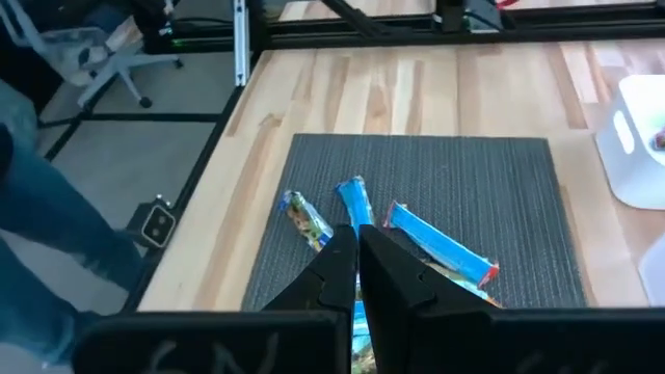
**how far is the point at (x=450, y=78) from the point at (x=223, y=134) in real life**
0.383 m

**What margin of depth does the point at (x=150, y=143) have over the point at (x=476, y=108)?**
1.332 m

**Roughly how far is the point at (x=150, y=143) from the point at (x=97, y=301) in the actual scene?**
0.872 m

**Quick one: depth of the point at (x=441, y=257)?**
0.360 m

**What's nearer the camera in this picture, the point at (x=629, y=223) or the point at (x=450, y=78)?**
the point at (x=629, y=223)

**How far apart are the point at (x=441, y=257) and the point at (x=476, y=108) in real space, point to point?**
0.259 m

